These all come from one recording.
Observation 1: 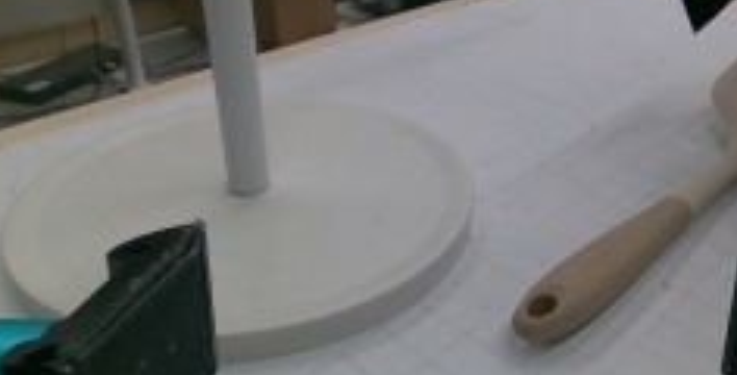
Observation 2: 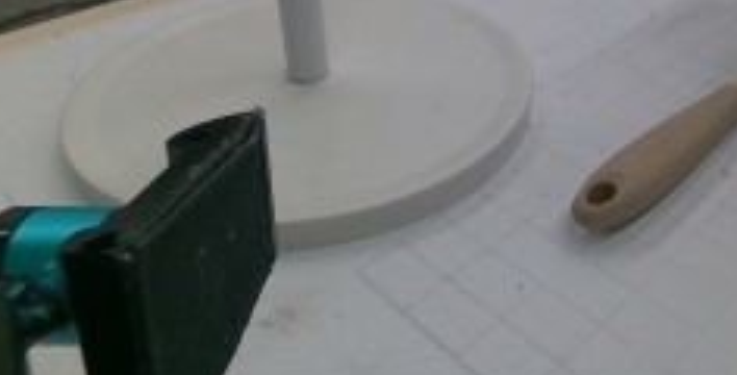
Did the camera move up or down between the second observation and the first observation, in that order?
Up
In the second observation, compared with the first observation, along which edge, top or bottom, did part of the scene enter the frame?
Bottom
